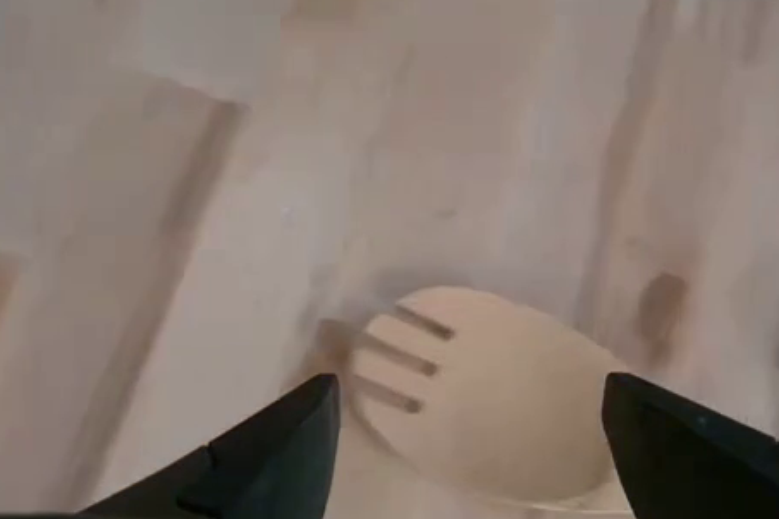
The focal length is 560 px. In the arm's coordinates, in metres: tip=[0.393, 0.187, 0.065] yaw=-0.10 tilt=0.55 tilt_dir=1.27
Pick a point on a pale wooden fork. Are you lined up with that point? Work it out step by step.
Pale wooden fork: at (496, 392)
Where the gripper would land: (436, 395)
Offset right in the image ≈ 0.020 m
Offset up in the image ≈ 0.001 m
Image right, in the arm's axes = (cos(yaw), sin(yaw)) = (cos(-0.10), sin(-0.10)) = (0.995, -0.100)
Image up, in the arm's axes = (-sin(yaw), cos(yaw)) = (0.100, 0.995)
Move = offset right × image right + offset up × image up = 0.020 × (0.995, -0.100) + 0.001 × (0.100, 0.995) = (0.020, -0.001) m
Goal = tip + move = (0.393, 0.187) + (0.020, -0.001) = (0.413, 0.186) m
Distance to move = √(0.020² + (-0.001)²) = 0.02002 m
Lined up (within 0.02 m)? 0.02002 ≥ 0.02, so no
